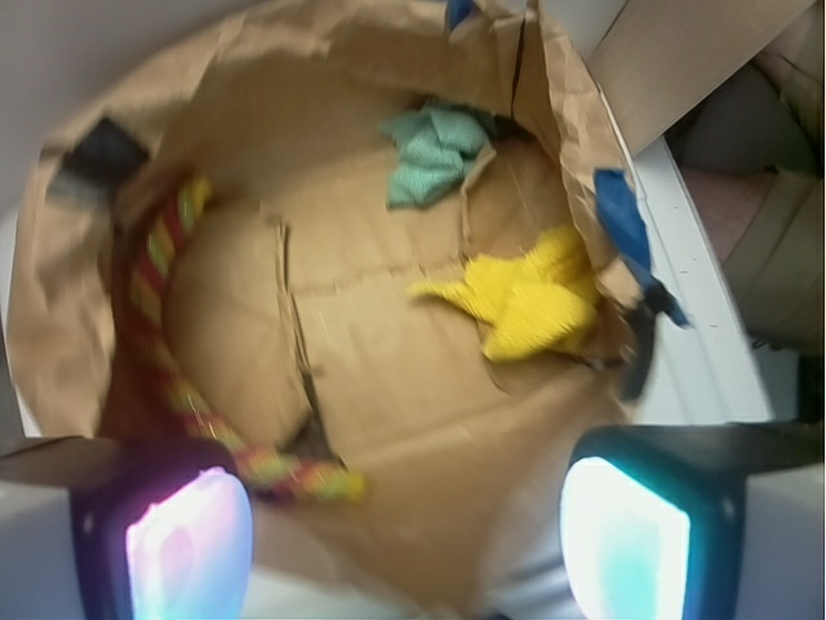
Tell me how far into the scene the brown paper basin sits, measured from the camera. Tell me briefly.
I'd say 0.240 m.
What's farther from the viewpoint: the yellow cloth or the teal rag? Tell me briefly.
The teal rag is farther.
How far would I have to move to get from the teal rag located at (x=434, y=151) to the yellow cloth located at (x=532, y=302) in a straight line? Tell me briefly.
About 0.103 m apart.
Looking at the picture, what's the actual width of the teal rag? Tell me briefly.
Something like 0.048 m.
